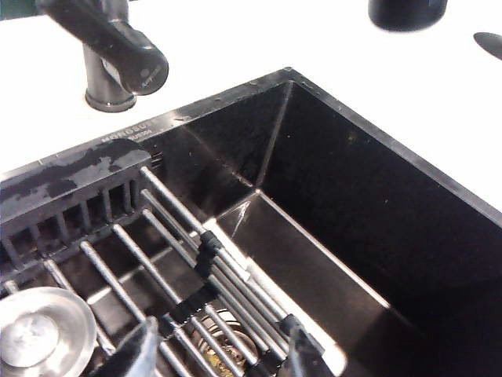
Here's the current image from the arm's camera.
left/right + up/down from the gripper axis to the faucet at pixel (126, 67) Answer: Left: 9.1 cm, up: 2.9 cm.
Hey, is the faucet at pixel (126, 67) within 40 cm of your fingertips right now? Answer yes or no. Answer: Yes.
